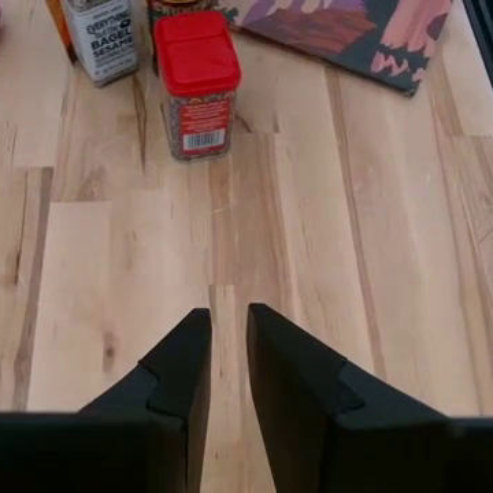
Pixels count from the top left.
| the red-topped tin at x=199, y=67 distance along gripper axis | 20.0 cm |
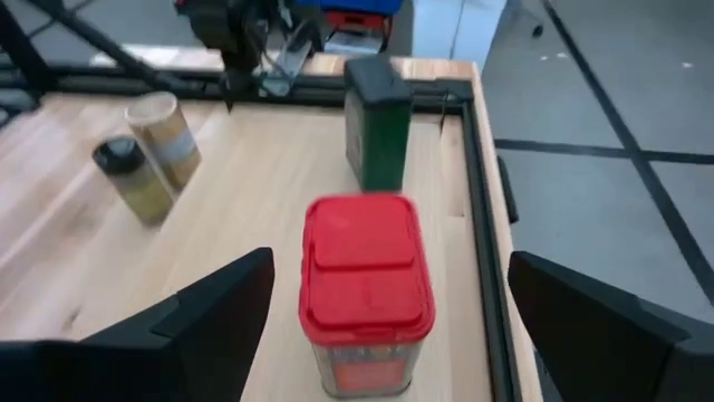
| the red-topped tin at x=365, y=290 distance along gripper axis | 1.4 cm |
